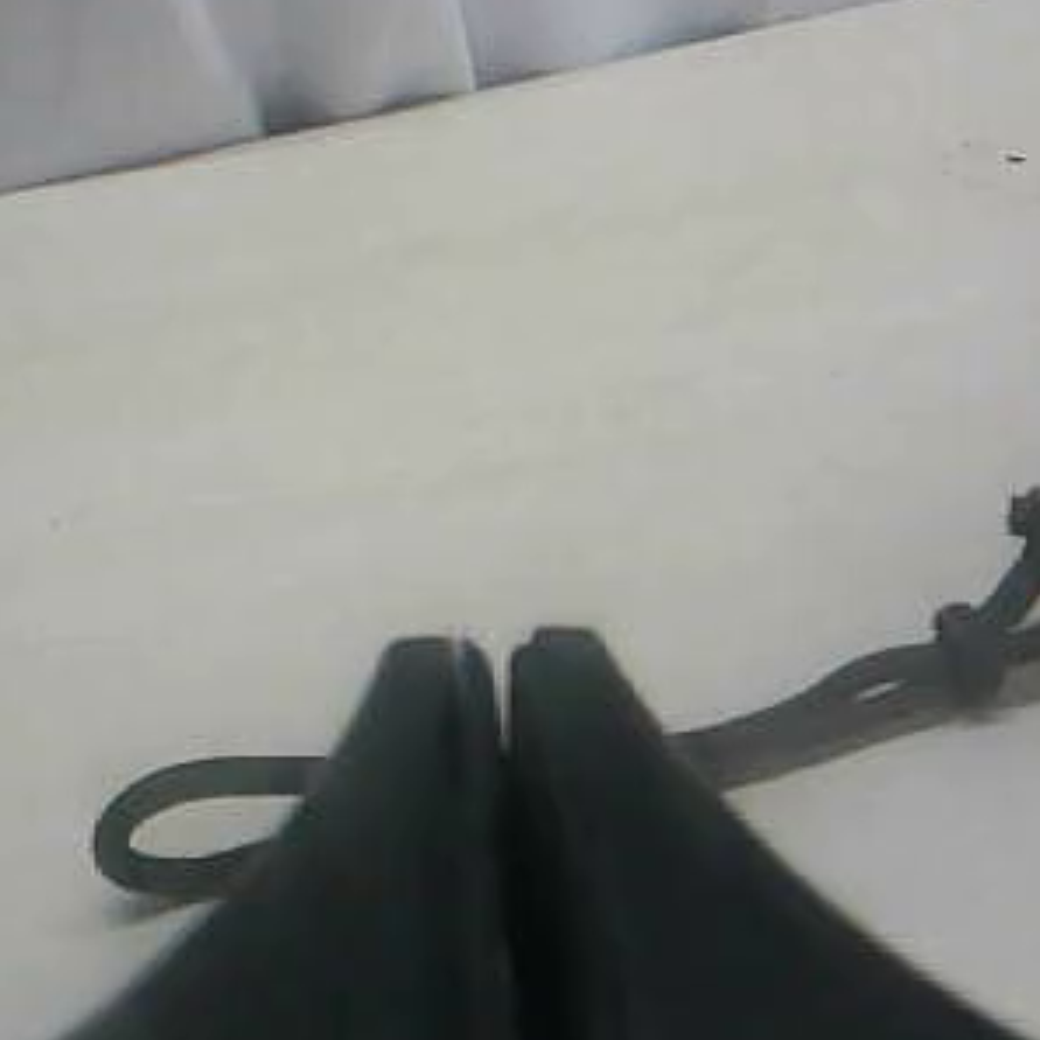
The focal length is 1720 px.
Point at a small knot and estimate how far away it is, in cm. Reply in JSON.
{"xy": [971, 646], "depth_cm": 37.4}
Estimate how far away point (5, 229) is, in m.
0.66
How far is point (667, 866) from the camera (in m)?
0.08
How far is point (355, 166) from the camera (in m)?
0.65
